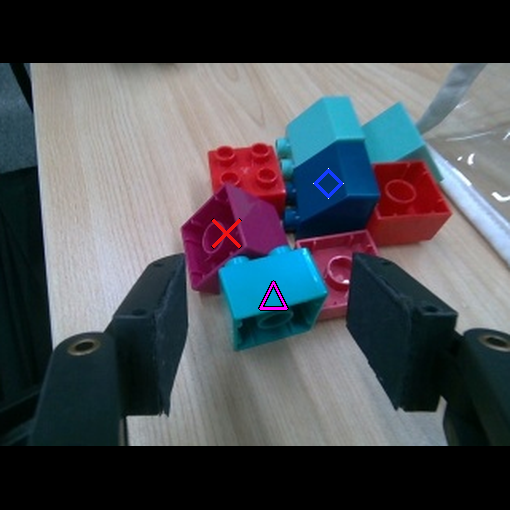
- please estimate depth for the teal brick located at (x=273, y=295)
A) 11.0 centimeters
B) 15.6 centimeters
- A
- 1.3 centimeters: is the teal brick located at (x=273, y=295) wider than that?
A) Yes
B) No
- A
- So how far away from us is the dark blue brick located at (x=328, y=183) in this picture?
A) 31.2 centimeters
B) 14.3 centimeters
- B
